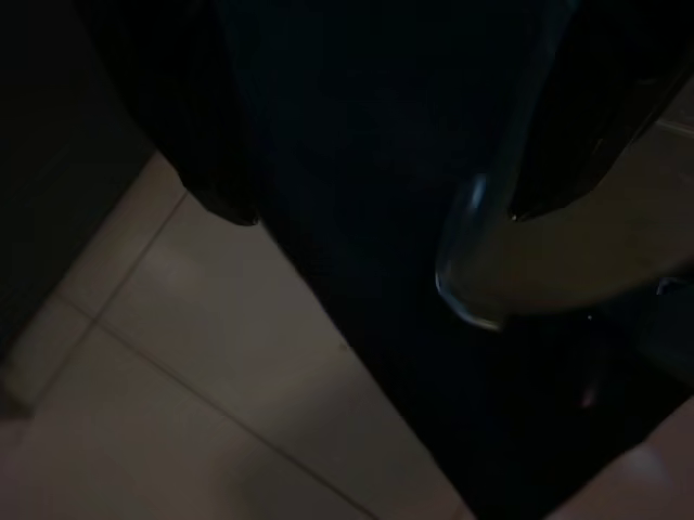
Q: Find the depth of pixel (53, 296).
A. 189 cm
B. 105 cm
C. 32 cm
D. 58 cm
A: D. 58 cm
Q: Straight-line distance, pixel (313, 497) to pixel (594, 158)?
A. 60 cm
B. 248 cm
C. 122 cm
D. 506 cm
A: A. 60 cm
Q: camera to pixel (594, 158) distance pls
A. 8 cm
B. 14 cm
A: A. 8 cm
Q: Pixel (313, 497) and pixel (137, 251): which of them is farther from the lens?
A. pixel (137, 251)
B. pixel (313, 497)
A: A. pixel (137, 251)
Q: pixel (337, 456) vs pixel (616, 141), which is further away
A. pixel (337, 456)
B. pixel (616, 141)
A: A. pixel (337, 456)
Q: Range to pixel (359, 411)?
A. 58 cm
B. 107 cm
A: A. 58 cm
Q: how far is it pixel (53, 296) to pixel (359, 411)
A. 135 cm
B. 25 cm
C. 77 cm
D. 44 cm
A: D. 44 cm
